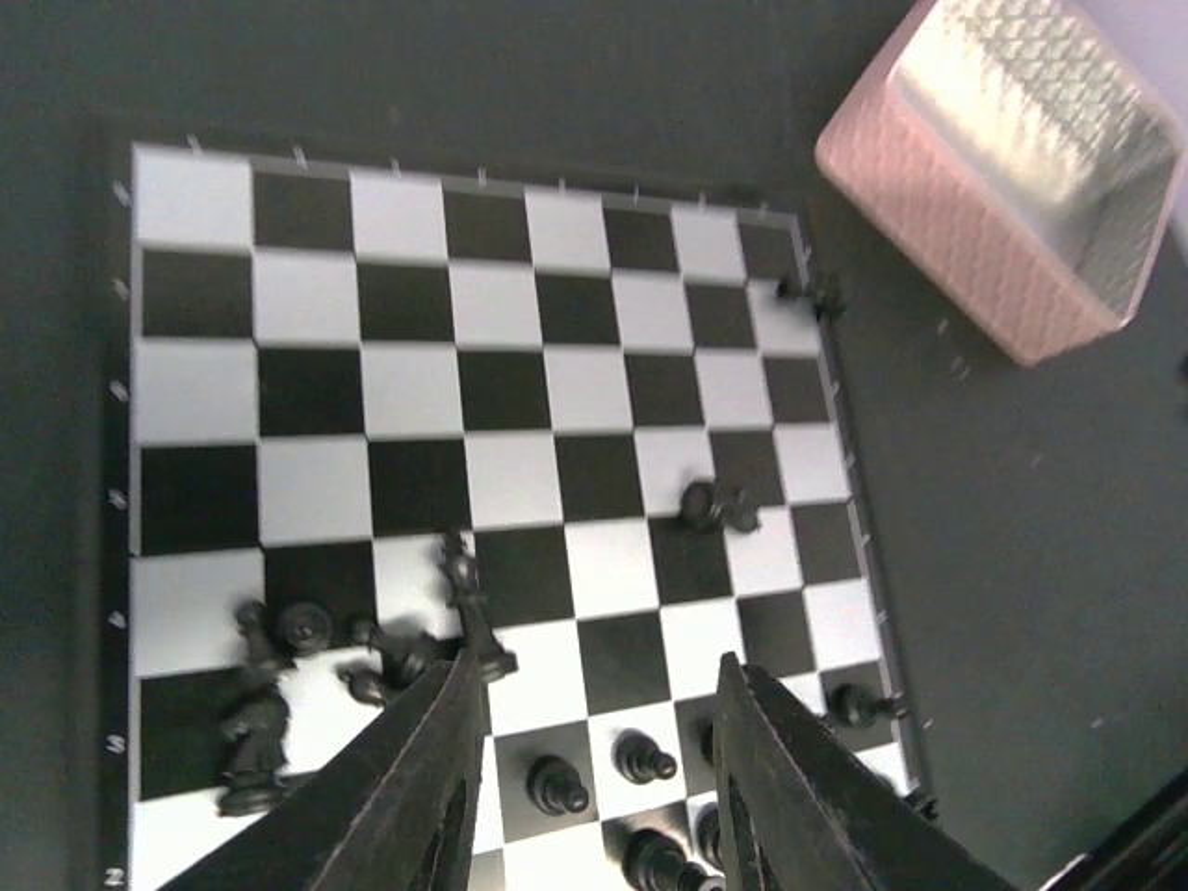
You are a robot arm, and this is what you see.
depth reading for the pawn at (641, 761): 9 inches
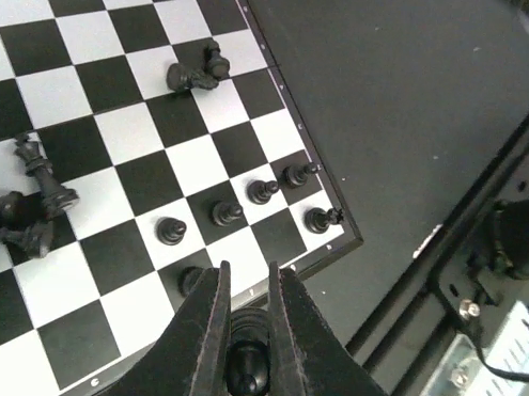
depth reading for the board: 10 inches
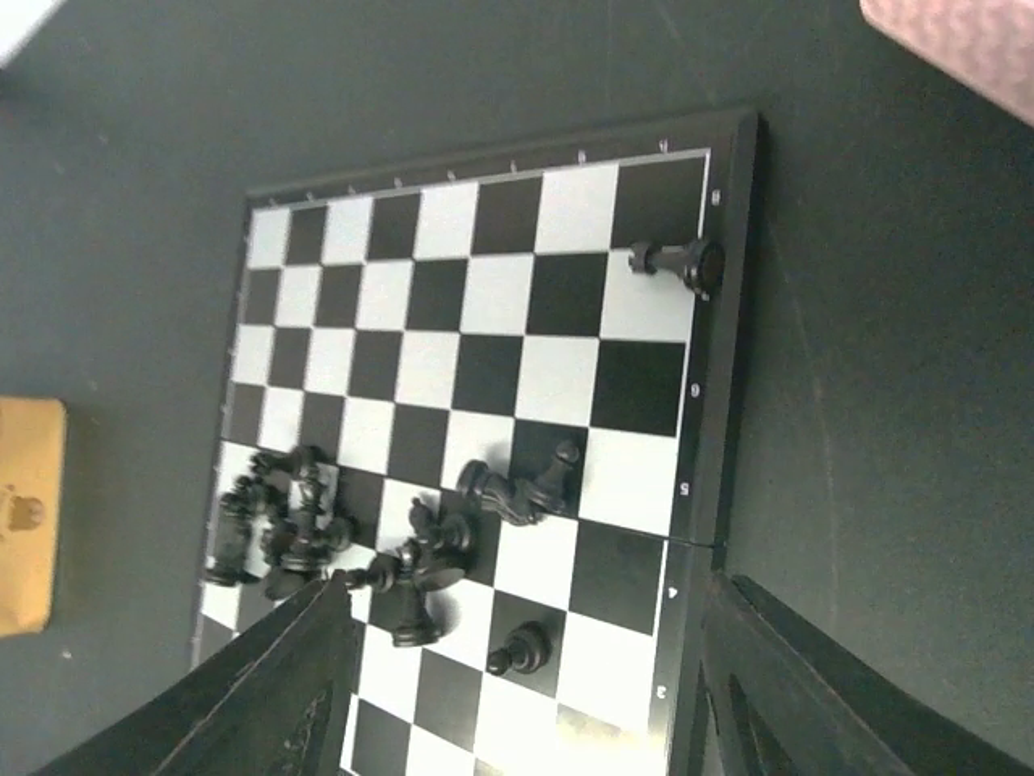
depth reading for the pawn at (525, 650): 9 inches
